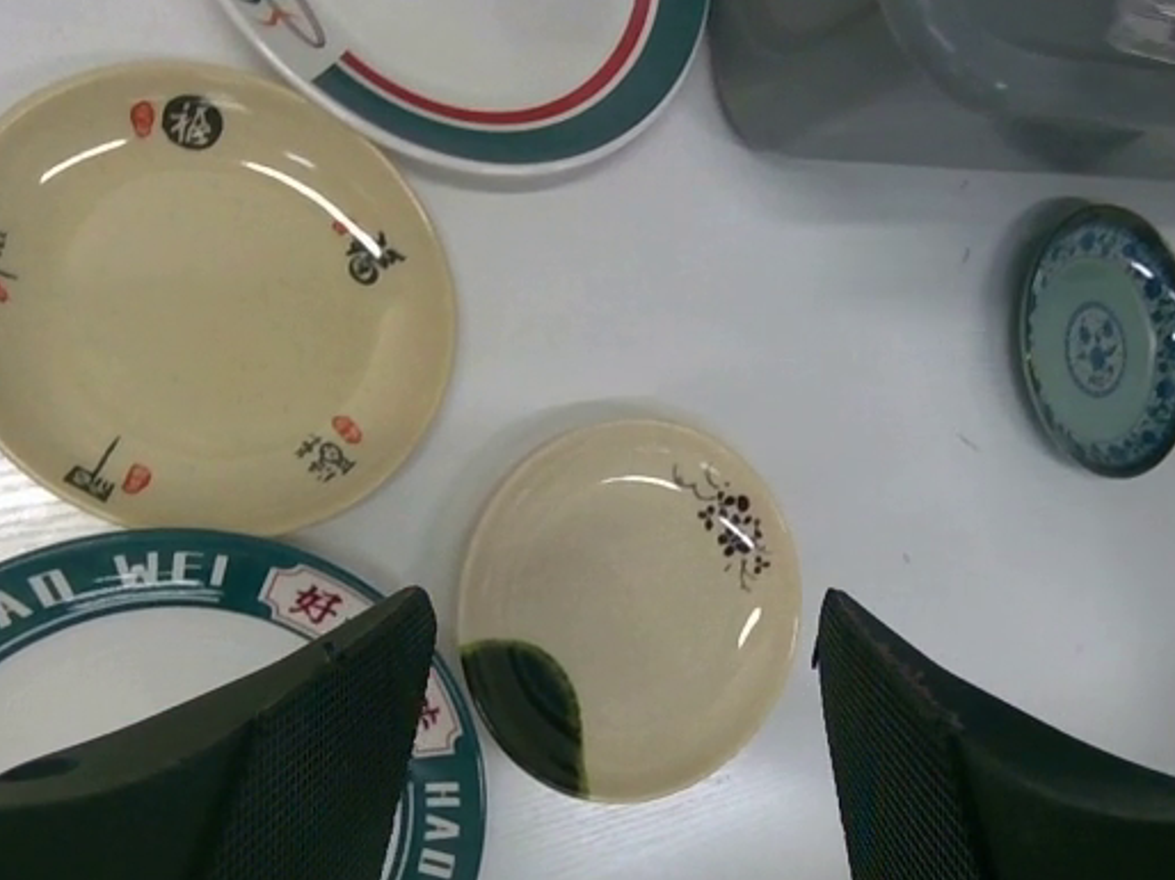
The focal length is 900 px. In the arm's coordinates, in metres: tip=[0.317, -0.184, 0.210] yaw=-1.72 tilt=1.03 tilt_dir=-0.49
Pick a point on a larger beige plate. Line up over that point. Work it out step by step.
Larger beige plate: pixel (188, 291)
Going straight down, the gripper lands at: (374, 576)
Error right in the picture ≈ -0.062 m
Error up in the picture ≈ 0.093 m
Picture right, in the arm's axes = (cos(yaw), sin(yaw)) = (cos(-1.72), sin(-1.72)) = (-0.149, -0.989)
Picture up, in the arm's axes = (-sin(yaw), cos(yaw)) = (0.989, -0.149)
Move = error right * picture right + error up * picture up = -0.062 * (-0.149, -0.989) + 0.093 * (0.989, -0.149) = (0.101, 0.047) m
New position = tip + move = (0.317, -0.184) + (0.101, 0.047) = (0.418, -0.137) m
Length of the move = sqrt(0.101^2 + 0.047^2) = 0.111 m
Lined up already (within 0.02 m)? 0.111 >= 0.02, so no
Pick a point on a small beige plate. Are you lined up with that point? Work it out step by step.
Small beige plate: pixel (622, 611)
Going straight down, the gripper lands at: (374, 576)
Error right in the picture ≈ 0.099 m
Error up in the picture ≈ -0.015 m
Picture right, in the arm's axes = (cos(yaw), sin(yaw)) = (cos(-1.72), sin(-1.72)) = (-0.149, -0.989)
Picture up, in the arm's axes = (-sin(yaw), cos(yaw)) = (0.989, -0.149)
Move = error right * picture right + error up * picture up = 0.099 * (-0.149, -0.989) + (-0.015) * (0.989, -0.149) = (-0.030, -0.096) m
New position = tip + move = (0.317, -0.184) + (-0.030, -0.096) = (0.287, -0.280) m
Length of the move = sqrt((-0.030)^2 + (-0.096)^2) = 0.101 m
Lined up (within 0.02 m)? 0.101 >= 0.02, so no
